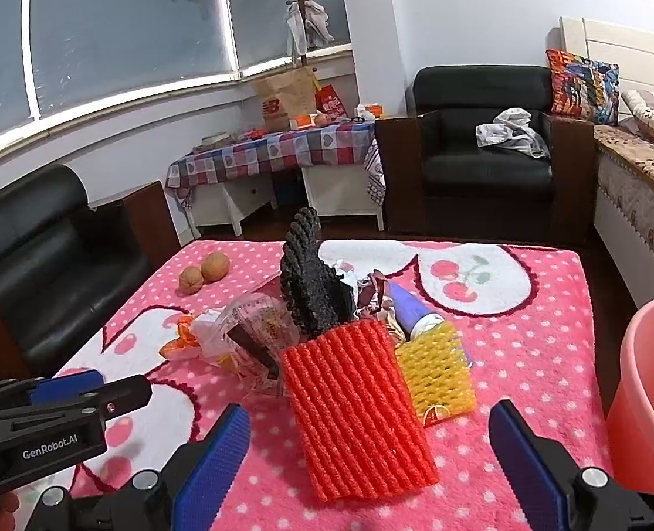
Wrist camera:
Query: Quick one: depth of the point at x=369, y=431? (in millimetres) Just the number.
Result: 162
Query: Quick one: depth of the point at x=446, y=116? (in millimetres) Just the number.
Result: 1689
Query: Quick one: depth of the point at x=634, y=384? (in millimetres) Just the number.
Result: 131
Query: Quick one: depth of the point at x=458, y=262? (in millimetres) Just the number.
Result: 361
